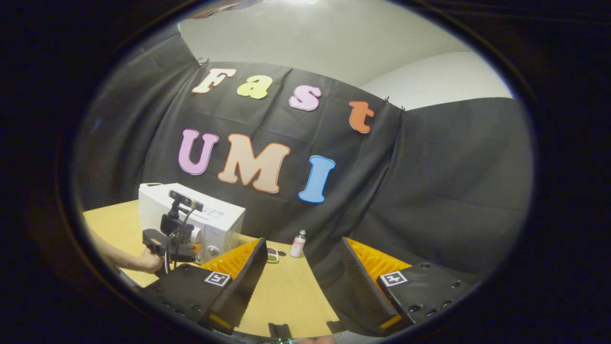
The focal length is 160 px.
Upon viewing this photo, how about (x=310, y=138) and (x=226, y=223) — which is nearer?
(x=226, y=223)

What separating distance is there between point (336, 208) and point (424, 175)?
563 mm

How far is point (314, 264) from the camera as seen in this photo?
2.962 ft

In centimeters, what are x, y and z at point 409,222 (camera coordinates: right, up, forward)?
(52.2, -27.2, 61.0)

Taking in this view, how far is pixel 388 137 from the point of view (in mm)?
893

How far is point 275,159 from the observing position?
80.5cm

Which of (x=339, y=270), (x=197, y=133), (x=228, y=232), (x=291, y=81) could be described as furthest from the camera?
(x=339, y=270)

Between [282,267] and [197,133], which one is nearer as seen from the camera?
[282,267]

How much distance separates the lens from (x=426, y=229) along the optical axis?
49.7 centimetres

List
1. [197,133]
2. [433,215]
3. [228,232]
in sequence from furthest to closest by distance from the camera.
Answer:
[197,133] > [433,215] > [228,232]

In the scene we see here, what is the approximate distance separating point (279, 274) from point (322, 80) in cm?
130.2

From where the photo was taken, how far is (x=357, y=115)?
34.75 inches

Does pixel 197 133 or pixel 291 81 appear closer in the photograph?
pixel 197 133

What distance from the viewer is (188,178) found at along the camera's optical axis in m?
0.702

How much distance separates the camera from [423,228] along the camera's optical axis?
1.692 ft

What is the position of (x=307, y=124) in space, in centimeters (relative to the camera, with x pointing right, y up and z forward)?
(0.1, 33.4, 83.6)

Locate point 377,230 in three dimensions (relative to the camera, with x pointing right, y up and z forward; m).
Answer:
(0.423, -0.367, 0.784)

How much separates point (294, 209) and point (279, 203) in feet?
0.321

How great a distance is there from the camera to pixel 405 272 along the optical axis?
0.061 metres

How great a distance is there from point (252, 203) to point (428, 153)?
103.7 cm

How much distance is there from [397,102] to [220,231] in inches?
63.99

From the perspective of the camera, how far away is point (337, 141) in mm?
874

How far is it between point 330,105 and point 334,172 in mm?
483
